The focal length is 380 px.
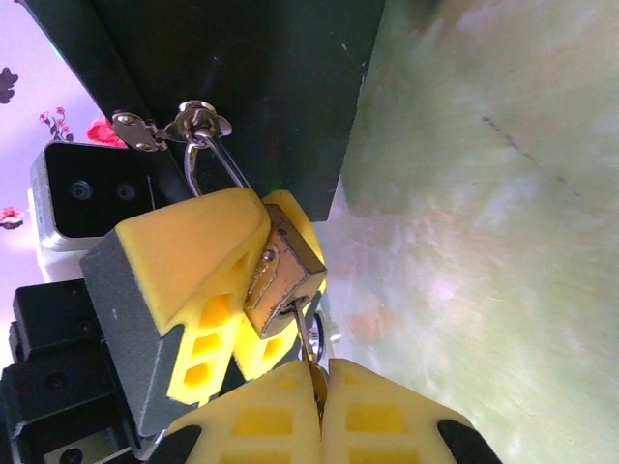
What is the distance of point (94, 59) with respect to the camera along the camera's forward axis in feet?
0.313

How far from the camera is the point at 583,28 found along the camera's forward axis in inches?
3.07

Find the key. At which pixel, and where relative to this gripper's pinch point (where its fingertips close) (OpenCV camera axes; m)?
[317,373], offset (-0.001, -0.005, -0.010)

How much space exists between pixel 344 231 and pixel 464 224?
4.87 inches

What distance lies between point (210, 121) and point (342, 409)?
0.310ft

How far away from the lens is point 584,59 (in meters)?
0.078

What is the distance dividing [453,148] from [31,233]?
716mm

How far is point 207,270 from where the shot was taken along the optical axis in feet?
0.302

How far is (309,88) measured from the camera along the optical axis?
12.8cm

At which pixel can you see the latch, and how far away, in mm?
[193,120], 119 mm

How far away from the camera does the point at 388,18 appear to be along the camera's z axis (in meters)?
0.159

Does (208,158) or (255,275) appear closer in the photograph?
(255,275)

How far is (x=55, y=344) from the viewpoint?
0.121 metres

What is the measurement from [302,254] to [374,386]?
36 millimetres

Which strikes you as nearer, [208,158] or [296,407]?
[296,407]

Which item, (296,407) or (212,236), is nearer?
(296,407)

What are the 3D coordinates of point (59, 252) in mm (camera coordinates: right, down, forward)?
(-103, 8, 152)

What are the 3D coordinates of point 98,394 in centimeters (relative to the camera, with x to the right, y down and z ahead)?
(-6.9, 5.3, 12.1)

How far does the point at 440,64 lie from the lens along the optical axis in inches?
5.00

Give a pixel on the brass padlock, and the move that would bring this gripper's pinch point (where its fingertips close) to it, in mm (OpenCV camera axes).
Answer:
(285, 271), offset (-8, -27, 3)
